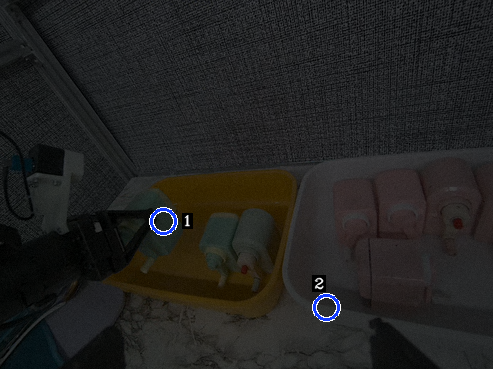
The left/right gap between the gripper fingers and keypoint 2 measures 8.7 centimetres to the right.
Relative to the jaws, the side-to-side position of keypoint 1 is 11.7 centimetres to the left.
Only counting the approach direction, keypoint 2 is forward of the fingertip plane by 13.9 centimetres.
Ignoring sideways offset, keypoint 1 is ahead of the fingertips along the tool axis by 24.0 centimetres.
